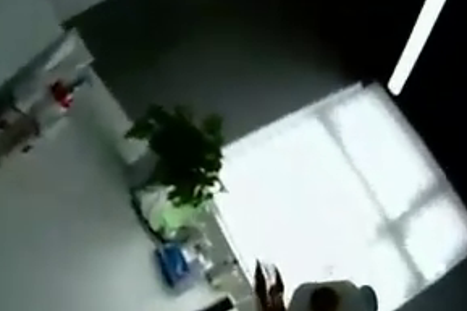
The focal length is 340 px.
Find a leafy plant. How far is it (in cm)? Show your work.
Pixel: (188, 146)
Edge pixels: (171, 200), (176, 108)
Span in the image = √((176 - 171)² + (200 - 108)²) = 92 px
True span ≈ 33.4 cm
Depth = focal length × true span / span in the image = 340 × 33.4 / 92 = 123.4 cm
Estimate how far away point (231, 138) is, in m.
2.75
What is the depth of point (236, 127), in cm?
277.4
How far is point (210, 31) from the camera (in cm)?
301.3
